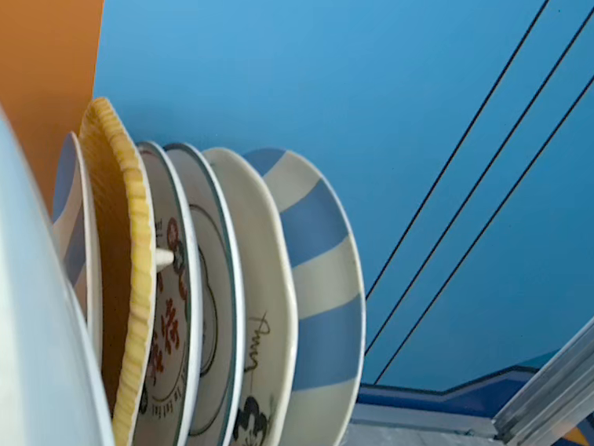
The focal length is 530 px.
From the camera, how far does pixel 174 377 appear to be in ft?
0.79

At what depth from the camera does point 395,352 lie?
0.71 m

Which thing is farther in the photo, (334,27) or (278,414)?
(334,27)

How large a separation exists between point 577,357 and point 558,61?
1.206ft

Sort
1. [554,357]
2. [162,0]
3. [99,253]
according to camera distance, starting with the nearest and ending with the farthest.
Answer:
[99,253] < [162,0] < [554,357]

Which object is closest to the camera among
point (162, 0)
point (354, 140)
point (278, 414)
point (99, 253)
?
point (99, 253)

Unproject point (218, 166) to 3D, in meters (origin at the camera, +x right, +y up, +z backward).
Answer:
(-0.044, 0.030, -0.297)

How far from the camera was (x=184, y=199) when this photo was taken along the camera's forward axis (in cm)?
25.4

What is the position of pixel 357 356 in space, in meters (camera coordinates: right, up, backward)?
(0.024, -0.059, -0.275)

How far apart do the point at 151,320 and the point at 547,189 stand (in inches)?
18.80

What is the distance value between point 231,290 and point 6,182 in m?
0.17

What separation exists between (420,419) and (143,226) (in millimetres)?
617

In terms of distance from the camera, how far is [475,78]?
500mm

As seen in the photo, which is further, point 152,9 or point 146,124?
point 146,124

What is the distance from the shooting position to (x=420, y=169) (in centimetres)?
54.5

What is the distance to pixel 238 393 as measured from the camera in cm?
24.4

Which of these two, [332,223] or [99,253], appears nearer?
[99,253]

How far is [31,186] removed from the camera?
85 millimetres

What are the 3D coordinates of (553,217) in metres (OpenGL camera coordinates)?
(0.224, 0.006, -0.623)

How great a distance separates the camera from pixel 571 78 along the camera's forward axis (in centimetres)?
52.5

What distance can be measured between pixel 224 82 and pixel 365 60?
0.11 m

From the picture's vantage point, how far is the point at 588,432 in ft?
2.51

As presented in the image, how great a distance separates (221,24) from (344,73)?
11.0 centimetres
